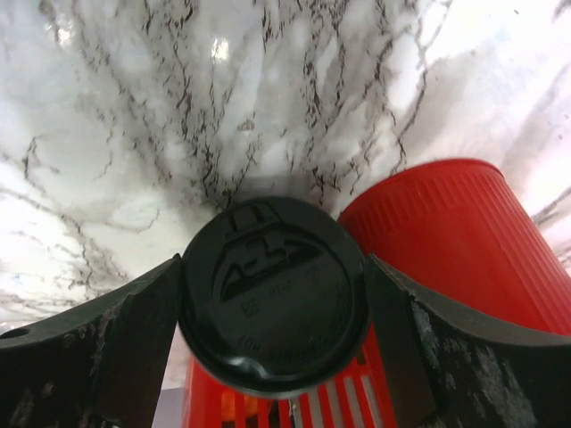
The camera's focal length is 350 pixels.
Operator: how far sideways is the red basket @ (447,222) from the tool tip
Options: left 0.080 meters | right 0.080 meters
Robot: right 0.080 meters
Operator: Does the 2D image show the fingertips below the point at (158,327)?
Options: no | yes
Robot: no
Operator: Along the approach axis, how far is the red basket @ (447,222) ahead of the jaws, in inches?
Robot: 0.8 inches
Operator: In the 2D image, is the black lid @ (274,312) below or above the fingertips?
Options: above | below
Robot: below
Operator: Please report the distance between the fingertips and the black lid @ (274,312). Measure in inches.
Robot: 0.8 inches
